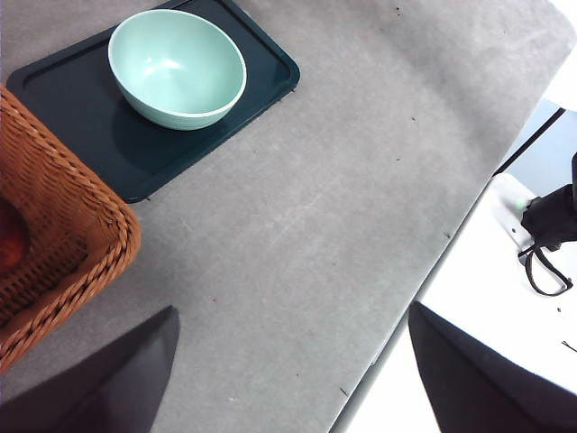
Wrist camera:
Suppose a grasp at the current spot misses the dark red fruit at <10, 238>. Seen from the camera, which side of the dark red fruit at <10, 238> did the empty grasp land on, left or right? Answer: right
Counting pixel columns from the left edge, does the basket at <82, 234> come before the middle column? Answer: yes
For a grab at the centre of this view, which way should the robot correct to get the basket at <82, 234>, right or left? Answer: left
